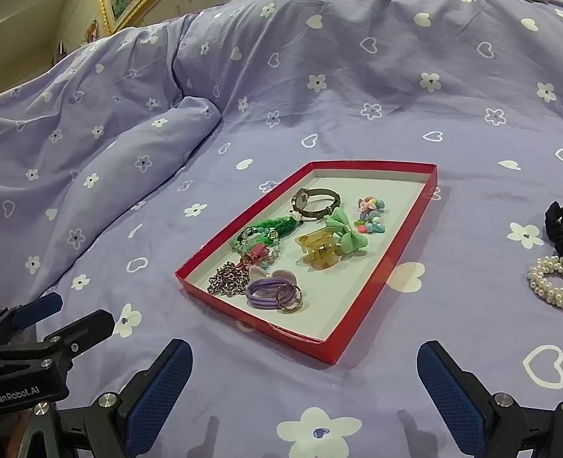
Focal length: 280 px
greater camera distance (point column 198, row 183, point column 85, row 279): point column 198, row 183
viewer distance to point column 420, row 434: 3.9 inches
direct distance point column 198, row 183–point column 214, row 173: 1.7 inches
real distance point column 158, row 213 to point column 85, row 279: 7.9 inches
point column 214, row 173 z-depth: 23.2 inches
